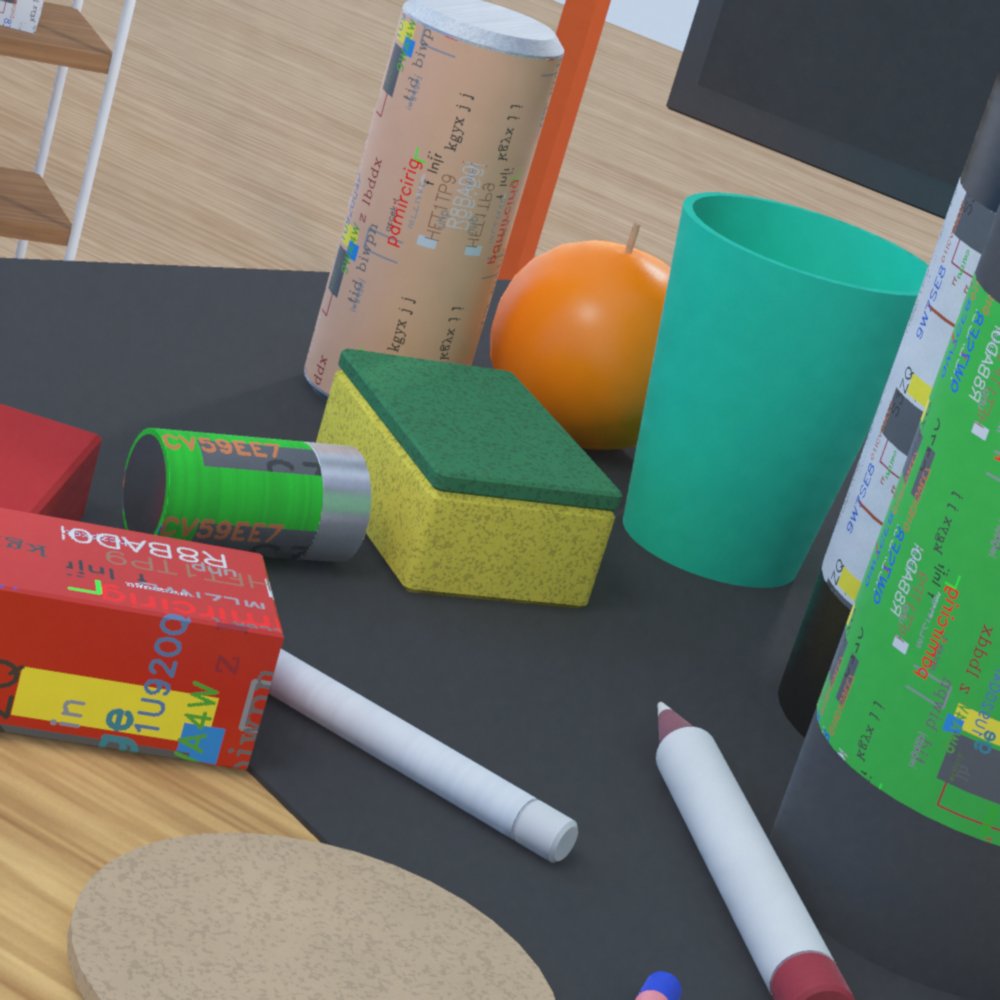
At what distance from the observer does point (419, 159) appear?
83.6 cm

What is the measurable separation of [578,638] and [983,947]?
17.5 cm

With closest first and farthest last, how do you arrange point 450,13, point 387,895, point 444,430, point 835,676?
point 387,895 → point 835,676 → point 444,430 → point 450,13

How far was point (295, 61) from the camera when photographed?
4577mm

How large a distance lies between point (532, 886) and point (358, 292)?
29.1 centimetres

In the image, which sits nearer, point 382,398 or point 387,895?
point 387,895

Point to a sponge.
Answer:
(471, 481)

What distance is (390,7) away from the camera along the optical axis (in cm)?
523.0

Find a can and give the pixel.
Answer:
(436,185)

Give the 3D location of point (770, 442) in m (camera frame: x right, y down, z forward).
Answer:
(0.081, -0.017, 0.805)

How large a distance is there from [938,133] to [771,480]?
14.9 centimetres

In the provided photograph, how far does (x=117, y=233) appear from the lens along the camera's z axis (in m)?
3.415

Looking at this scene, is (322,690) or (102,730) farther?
(322,690)

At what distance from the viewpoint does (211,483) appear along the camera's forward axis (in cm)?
71.6

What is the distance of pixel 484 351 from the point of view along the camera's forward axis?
97.3 cm

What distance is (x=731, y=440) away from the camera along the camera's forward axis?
2.646 ft

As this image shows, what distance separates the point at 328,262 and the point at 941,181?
2.707 meters

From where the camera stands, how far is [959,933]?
0.620 meters

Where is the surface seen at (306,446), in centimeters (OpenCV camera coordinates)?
(-5.4, -1.5, 74.0)
